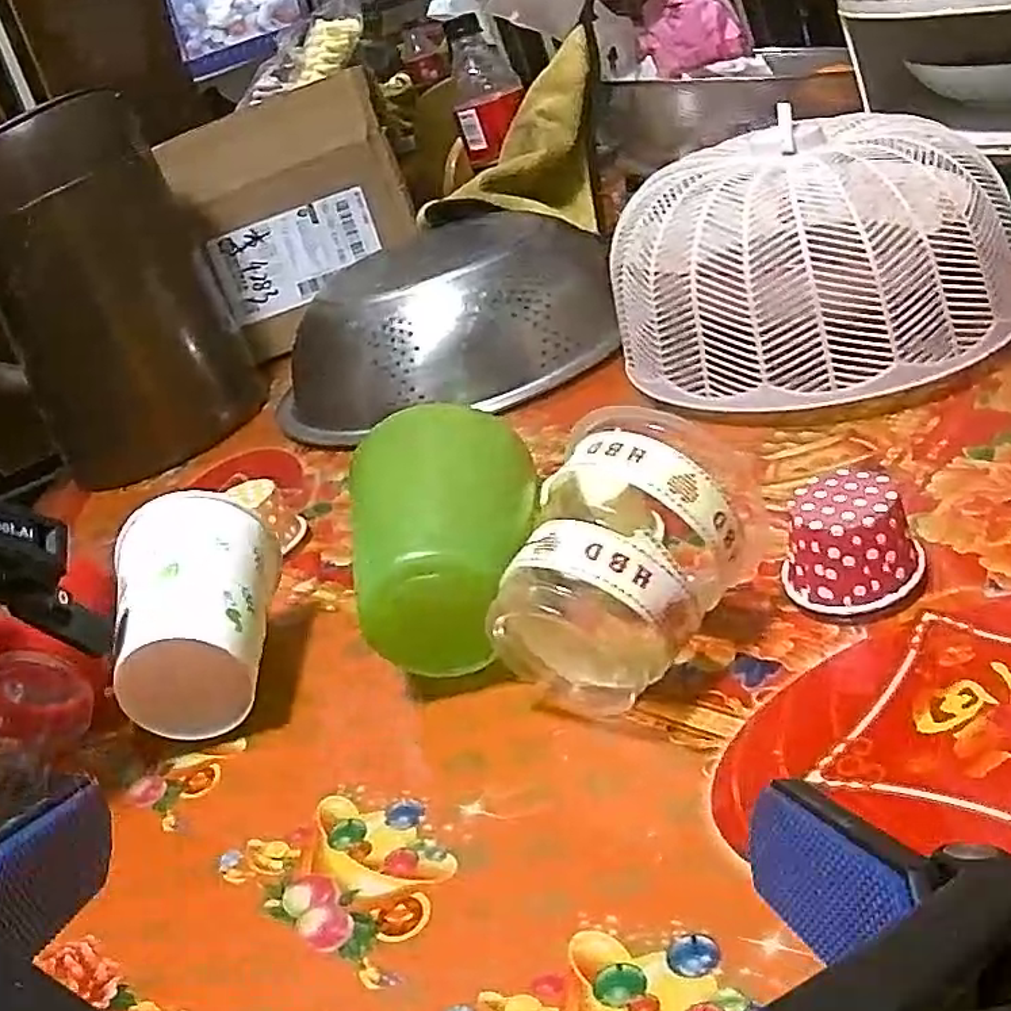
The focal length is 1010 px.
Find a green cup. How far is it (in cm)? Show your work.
Pixel: (441, 489)
Edges: (443, 405), (443, 677)
Span in the image = 677 − 405 = 272 px
Physical span ≈ 10.0 cm
Depth = focal length × physical span / span in the image = 1010 × 10.0 / 272 = 37.1 cm
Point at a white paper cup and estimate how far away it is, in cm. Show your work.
Pixel: (192, 555)
Edges: (118, 615), (267, 617)
Span in the image = √((267 − 118)² + (617 − 615)²) = 149 px
Physical span ≈ 5.7 cm
Depth = focal length × physical span / span in the image = 1010 × 5.7 / 149 = 38.6 cm
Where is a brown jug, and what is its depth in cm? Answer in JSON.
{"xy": [125, 348], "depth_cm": 64.5}
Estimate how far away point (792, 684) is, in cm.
29.8
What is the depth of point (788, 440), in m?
0.420
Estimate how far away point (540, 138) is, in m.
0.709
